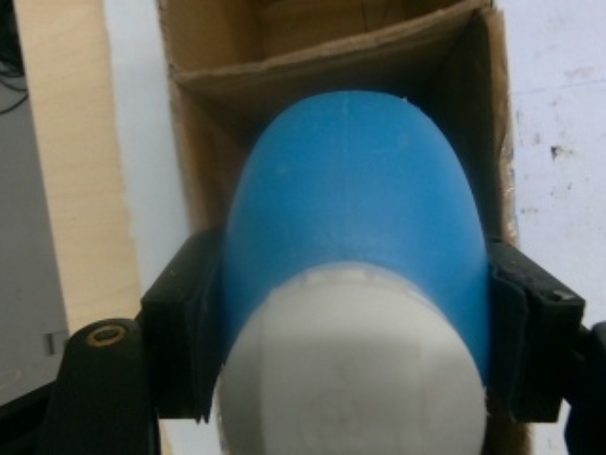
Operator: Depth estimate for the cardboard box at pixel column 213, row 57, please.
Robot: Approx. 16.9 centimeters
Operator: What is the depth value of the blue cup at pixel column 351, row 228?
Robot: Approx. 7.5 centimeters
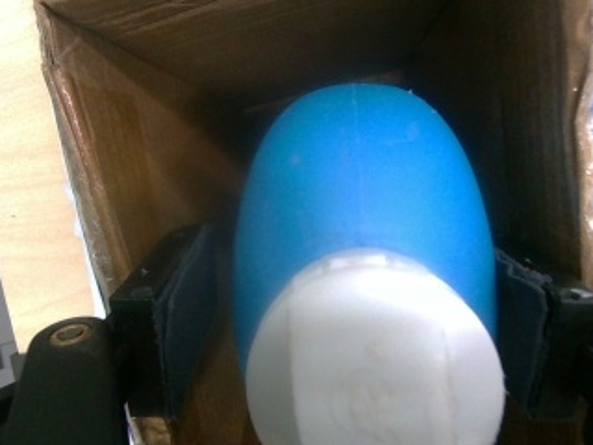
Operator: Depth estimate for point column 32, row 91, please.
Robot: Approx. 27.4 centimeters
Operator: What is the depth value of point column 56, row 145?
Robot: Approx. 27.5 centimeters
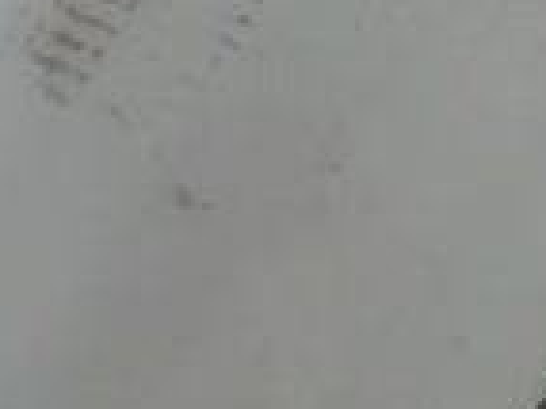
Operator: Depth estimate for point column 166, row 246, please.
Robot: Approx. 33.0 centimeters
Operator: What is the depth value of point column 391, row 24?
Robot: Approx. 34.3 centimeters
